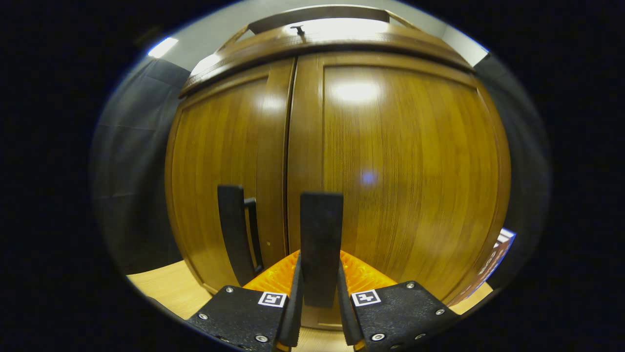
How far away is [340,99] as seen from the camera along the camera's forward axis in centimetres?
13.8

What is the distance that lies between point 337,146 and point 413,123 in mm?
83

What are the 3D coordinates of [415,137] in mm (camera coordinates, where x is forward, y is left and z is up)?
(123, -98, 47)

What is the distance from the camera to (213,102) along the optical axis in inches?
6.81

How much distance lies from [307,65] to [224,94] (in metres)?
0.126

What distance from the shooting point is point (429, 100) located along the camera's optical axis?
114 millimetres

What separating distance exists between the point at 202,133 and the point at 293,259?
0.219 meters

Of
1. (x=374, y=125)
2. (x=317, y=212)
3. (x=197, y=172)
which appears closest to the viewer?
(x=317, y=212)

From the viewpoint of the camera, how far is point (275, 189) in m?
0.149

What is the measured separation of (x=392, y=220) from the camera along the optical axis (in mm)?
130

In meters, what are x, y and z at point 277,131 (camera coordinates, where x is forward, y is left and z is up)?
(0.149, 0.037, 0.056)

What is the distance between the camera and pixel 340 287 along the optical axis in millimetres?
77

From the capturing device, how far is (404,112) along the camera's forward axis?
12.3cm

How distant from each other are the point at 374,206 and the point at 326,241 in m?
0.059

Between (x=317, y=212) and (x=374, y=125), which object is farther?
(x=374, y=125)

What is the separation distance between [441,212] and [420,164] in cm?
6.2

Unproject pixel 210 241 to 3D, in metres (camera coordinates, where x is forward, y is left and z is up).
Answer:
(0.176, 0.152, -0.103)

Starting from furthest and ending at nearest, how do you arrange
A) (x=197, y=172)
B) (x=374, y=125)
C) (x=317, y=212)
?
1. (x=197, y=172)
2. (x=374, y=125)
3. (x=317, y=212)

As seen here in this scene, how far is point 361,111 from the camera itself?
0.440ft

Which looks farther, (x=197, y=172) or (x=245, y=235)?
(x=197, y=172)

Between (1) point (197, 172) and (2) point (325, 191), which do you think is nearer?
(2) point (325, 191)

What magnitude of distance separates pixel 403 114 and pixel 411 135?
0.026 m

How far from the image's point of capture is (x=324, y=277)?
104 mm
